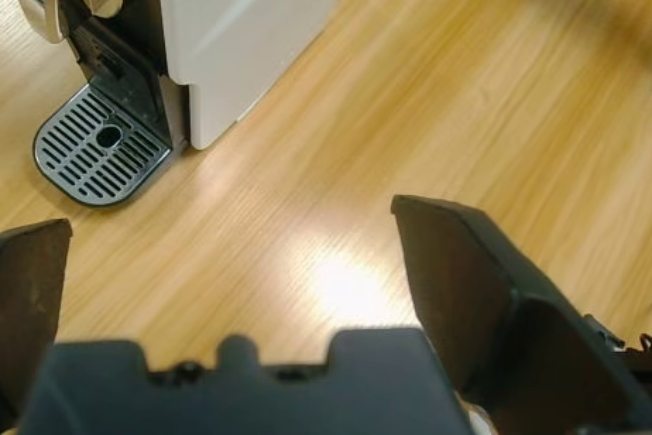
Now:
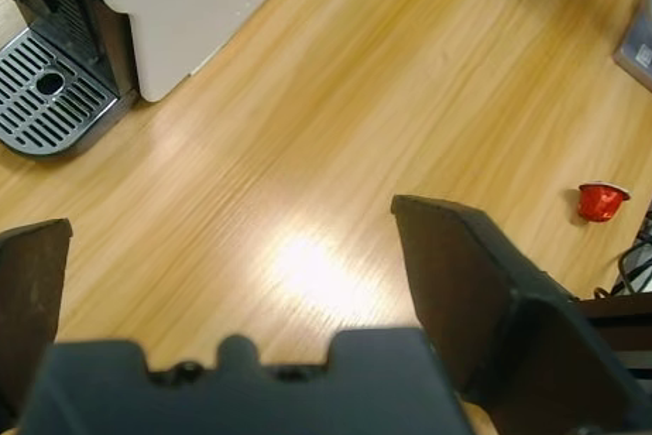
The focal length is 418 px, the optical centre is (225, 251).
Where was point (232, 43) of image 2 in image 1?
[276, 88]
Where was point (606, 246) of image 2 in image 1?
[651, 285]
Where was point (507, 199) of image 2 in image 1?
[551, 239]
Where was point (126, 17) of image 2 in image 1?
[186, 87]
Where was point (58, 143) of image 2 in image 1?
[117, 193]
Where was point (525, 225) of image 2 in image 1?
[570, 265]
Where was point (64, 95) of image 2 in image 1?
[121, 147]
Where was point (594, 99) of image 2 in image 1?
[639, 135]
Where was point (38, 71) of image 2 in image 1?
[98, 125]
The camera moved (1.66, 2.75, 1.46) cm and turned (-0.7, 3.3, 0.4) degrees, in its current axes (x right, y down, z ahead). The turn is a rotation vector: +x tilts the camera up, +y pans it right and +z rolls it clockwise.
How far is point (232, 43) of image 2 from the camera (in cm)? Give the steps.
Match in image 1: (276, 88)
Lens distortion: small
Without the rotation = (276, 88) rotated by (0.7, -3.3, -0.4) degrees = (251, 83)
Parallax in y = 83 - 43 = 40 px
Pixels from centre = 83 - 251 = -168 px
Depth = (focal length * move down - pixels from centre * move ahead) / parallax = (418 * 2.75 - (-168) * 1.46) / 40 = (1149.5 - (-245.28)) / 40 = 1394.78 / 40 = 34.9 cm
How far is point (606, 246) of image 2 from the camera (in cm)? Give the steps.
Match in image 1: (651, 285)
Lens distortion: too large to triangulate
Depth by eye ~ 35.5 cm
